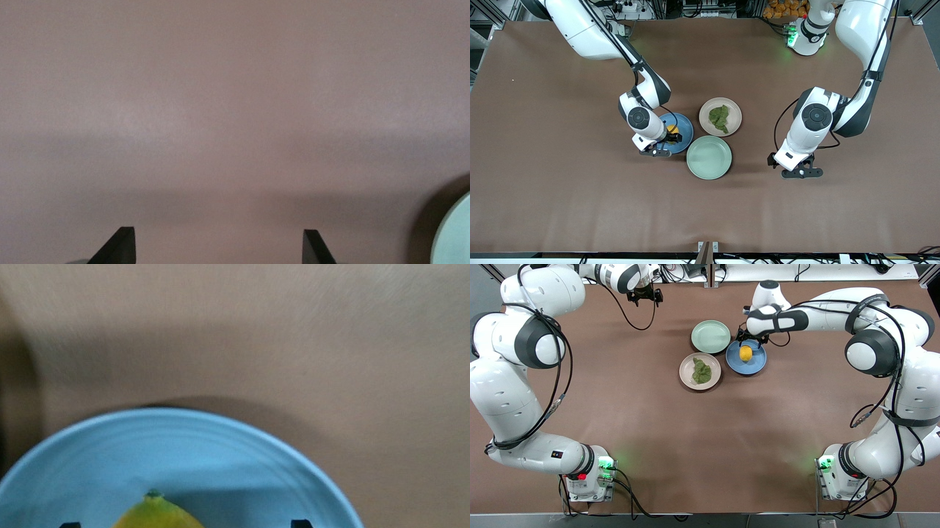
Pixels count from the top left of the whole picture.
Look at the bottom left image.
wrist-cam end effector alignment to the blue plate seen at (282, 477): Right 44 mm; up 21 mm
